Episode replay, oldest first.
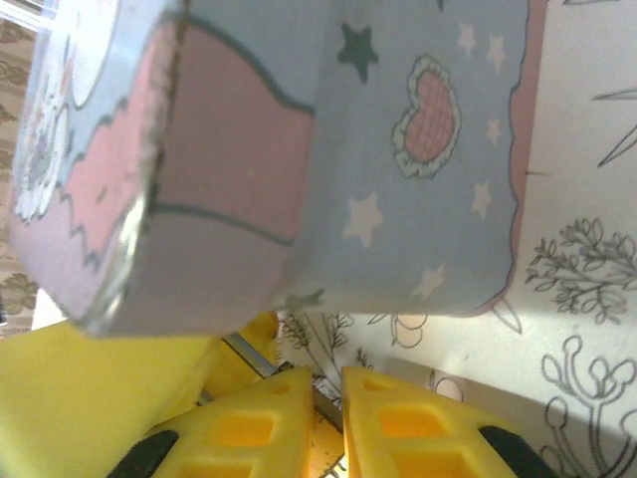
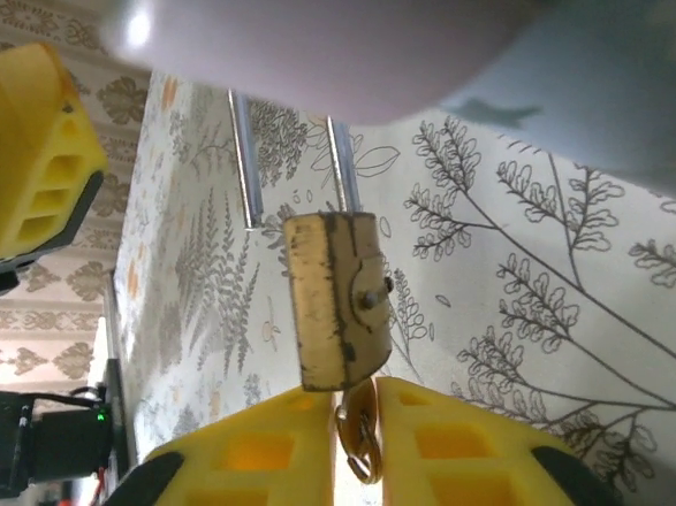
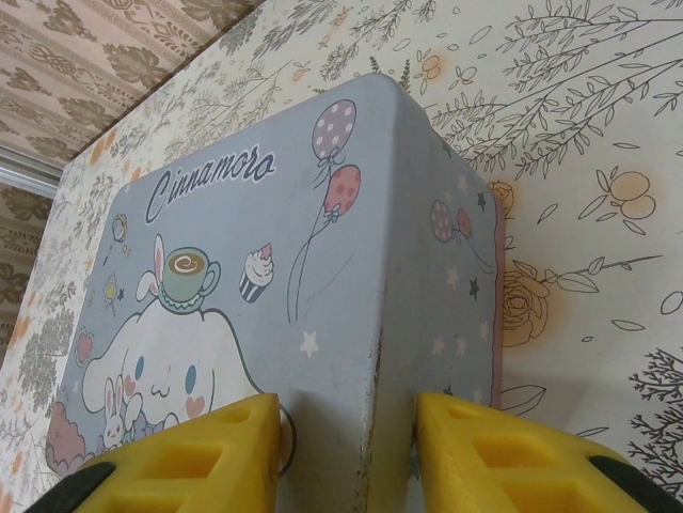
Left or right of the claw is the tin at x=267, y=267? The answer is left.
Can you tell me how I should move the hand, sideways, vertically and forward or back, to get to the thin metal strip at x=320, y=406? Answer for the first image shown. 1 mm left, 4 mm down and 2 mm back from the fingertips.
